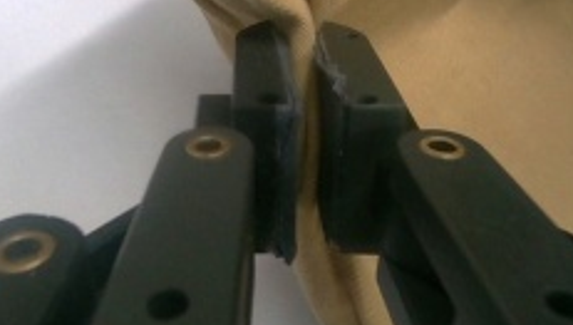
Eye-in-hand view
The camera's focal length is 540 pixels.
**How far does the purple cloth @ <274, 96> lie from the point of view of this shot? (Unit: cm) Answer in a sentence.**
There isn't a purple cloth in this view.

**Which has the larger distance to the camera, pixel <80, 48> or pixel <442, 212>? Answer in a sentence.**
Seen from the camera, of pixel <80, 48> and pixel <442, 212> the further one is pixel <80, 48>.

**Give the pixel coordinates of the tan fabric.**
<425, 8>

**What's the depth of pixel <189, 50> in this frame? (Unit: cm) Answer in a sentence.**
The range from the camera to pixel <189, 50> is 17.6 centimetres.

